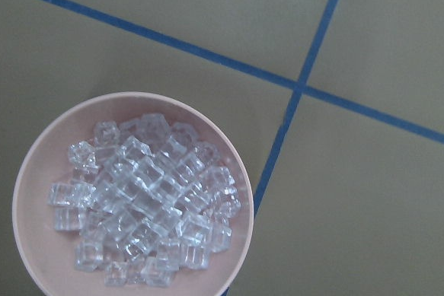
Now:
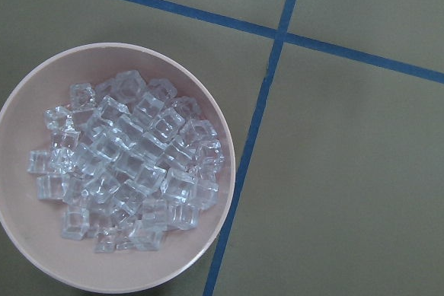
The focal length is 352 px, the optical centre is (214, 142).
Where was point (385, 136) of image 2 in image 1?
[391, 191]
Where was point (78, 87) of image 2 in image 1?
[104, 125]
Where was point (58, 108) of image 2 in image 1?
[81, 143]
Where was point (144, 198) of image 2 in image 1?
[159, 237]
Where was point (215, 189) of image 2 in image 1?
[229, 234]
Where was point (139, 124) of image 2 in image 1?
[161, 166]
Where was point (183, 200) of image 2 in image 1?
[197, 242]
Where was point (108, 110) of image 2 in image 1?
[132, 151]
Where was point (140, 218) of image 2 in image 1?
[152, 255]
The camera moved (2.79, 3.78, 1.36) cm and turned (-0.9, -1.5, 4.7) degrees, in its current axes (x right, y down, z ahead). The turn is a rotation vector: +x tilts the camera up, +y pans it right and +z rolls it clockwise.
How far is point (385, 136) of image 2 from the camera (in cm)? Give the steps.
Same point in image 1: (391, 191)
Lens distortion: small
With the camera's turn undone = (391, 191) rotated by (0.9, 1.5, -4.7) degrees = (406, 171)
Shift in y = 171 − 136 = 35 px
Pixels from centre = 171 − 142 = 29 px
Depth = (focal length × move down − pixels from centre × move ahead) ÷ shift = (352 × 3.78 − 29 × 1.36) ÷ 35 = (1330.56 − 39.44) ÷ 35 = 1291.12 ÷ 35 = 36.9 cm
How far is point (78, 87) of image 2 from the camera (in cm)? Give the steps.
Same point in image 1: (104, 125)
Lens distortion: small
With the camera's turn undone = (104, 125) rotated by (0.9, 1.5, -4.7) degrees = (113, 128)
Shift in y = 128 − 87 = 41 px
Pixels from centre = 128 − 142 = -14 px
Depth = (focal length × move down − pixels from centre × move ahead) ÷ shift = (352 × 3.78 − (-14) × 1.36) ÷ 41 = (1330.56 − (-19.04)) ÷ 41 = 1349.6 ÷ 41 = 32.9 cm
